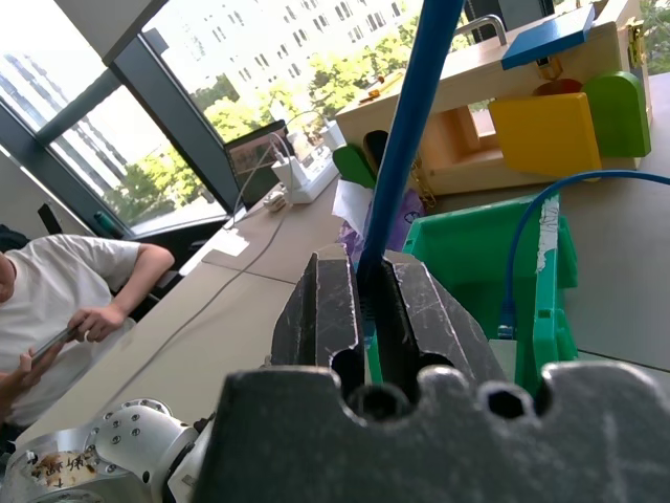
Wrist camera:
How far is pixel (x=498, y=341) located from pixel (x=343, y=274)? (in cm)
They're about 19.7 centimeters apart.
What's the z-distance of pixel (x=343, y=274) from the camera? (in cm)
It's 8.3 centimeters away.
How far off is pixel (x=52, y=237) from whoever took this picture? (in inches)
43.3 inches from the camera.
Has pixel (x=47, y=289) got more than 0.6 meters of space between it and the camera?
Yep
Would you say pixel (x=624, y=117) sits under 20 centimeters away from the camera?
Nope
